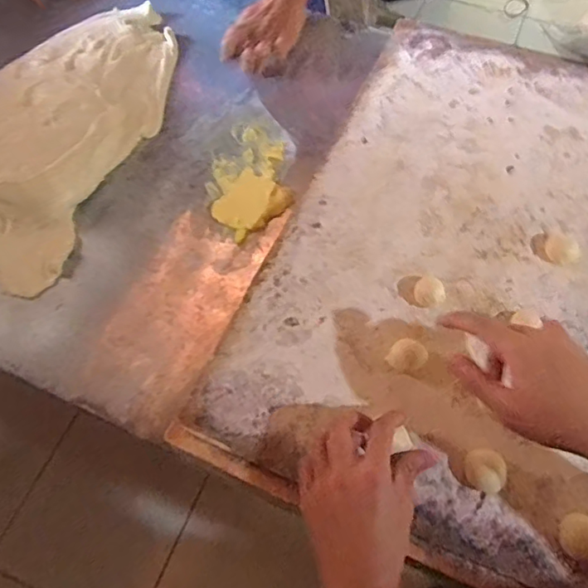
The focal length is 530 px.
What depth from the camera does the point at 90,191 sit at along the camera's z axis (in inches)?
27.48

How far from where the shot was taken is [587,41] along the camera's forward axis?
1771mm

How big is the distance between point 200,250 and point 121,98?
25.6 centimetres

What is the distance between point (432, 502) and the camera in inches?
18.16

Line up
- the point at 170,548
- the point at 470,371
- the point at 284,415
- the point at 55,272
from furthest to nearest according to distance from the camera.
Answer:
the point at 170,548
the point at 55,272
the point at 284,415
the point at 470,371

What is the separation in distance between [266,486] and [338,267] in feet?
0.730

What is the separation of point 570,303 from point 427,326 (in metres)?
0.151

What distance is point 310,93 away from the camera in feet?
2.491

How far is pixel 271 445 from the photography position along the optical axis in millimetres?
501

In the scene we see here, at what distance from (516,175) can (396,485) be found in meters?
0.373

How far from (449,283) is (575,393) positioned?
20.6 centimetres

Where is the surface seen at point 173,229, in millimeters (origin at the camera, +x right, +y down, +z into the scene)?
(-142, -81, 663)

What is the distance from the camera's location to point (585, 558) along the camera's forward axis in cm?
41.8

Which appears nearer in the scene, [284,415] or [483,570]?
[483,570]

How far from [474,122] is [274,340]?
363mm

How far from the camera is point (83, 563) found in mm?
1370

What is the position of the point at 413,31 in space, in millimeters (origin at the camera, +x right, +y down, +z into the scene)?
(165, -364, 691)

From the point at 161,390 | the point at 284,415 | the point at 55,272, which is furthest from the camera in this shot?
the point at 55,272

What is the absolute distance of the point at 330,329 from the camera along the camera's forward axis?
53.7cm

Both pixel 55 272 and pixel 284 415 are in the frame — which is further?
pixel 55 272

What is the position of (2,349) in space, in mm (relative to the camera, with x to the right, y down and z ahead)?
(-307, 56, 627)

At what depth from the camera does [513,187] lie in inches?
22.75

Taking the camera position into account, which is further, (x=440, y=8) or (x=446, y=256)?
(x=440, y=8)
